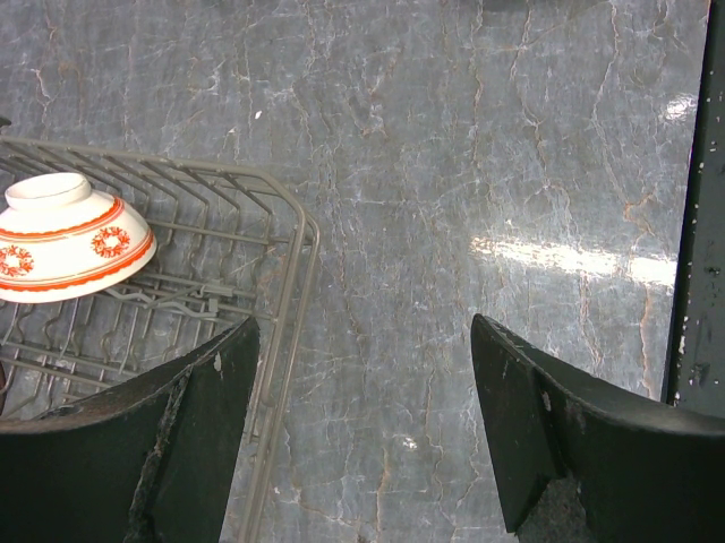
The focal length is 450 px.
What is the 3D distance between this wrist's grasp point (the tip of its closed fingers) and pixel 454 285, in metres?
0.21

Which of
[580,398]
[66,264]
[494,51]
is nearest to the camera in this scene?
[580,398]

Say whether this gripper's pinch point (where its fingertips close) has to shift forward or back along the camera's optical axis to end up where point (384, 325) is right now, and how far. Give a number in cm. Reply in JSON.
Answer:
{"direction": "forward", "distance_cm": 19.7}

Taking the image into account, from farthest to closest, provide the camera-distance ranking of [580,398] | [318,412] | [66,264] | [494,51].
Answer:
1. [494,51]
2. [318,412]
3. [66,264]
4. [580,398]

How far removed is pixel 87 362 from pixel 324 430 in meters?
0.21

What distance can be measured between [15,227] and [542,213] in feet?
1.21

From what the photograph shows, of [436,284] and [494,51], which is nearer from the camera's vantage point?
[436,284]

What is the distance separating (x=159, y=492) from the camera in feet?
0.26

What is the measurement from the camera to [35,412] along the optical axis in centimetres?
37.6

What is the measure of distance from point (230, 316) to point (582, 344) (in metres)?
0.27

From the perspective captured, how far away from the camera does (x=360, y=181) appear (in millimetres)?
367

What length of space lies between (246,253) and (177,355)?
0.333ft

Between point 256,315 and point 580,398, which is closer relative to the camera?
point 580,398

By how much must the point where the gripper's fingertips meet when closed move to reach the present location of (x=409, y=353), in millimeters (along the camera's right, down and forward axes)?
(33, 43, 191)

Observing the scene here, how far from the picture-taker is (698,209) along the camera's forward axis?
32.6cm

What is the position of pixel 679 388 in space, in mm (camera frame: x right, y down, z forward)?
(218, 82, 309)

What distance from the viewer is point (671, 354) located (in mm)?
314

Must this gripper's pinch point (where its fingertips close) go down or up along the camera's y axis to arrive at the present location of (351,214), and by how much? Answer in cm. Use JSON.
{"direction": "up", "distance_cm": 6.7}

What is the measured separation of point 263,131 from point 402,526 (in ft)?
1.10

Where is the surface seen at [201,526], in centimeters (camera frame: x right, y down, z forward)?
(-3.8, 5.7, 9.9)

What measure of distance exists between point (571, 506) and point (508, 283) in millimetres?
273

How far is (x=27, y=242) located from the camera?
0.930ft

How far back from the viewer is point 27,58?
438 millimetres

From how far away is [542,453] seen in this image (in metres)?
0.09

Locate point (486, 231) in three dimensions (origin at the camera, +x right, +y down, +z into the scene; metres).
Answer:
(0.092, -0.032, 0.346)

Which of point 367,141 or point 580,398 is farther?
point 367,141

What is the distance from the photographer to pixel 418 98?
372 mm
